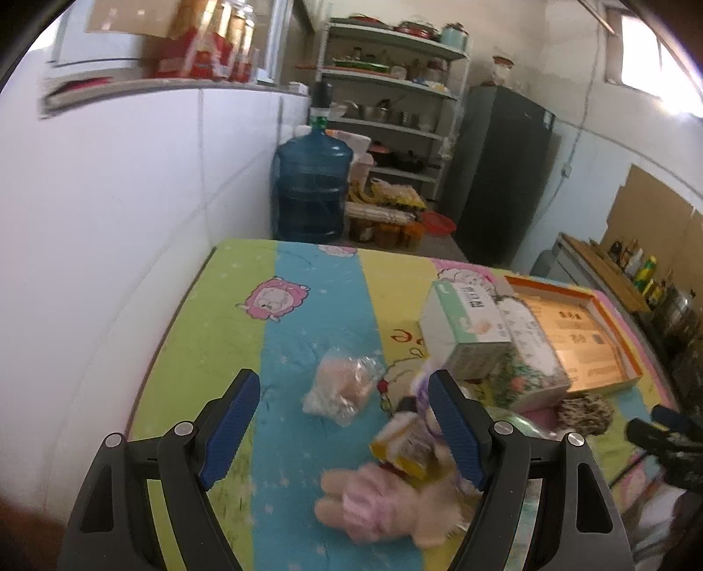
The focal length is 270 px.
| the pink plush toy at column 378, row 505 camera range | 15cm |
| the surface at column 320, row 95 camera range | 70cm |
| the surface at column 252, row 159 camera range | 57cm |
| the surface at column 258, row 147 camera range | 60cm |
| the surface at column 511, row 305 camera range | 29cm |
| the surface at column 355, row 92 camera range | 165cm |
